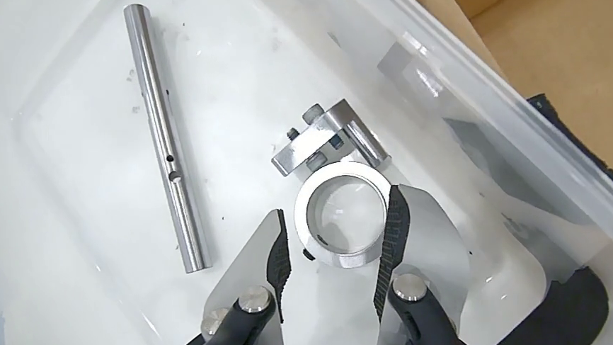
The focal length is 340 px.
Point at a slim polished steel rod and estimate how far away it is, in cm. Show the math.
Pixel: (165, 136)
Opposite edges: (133, 4), (199, 270)
Size in the image = √((199 − 133)² + (270 − 4)²) = 274 px
Actual size ≈ 15.2 cm
Depth = focal length × actual size ÷ size in the image = 340 × 15.2 ÷ 274 = 18.9 cm
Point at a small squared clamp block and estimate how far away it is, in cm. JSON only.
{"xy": [326, 136], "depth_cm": 15.8}
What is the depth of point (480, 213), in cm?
15.1
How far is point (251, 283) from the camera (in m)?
0.095
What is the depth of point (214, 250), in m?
0.187
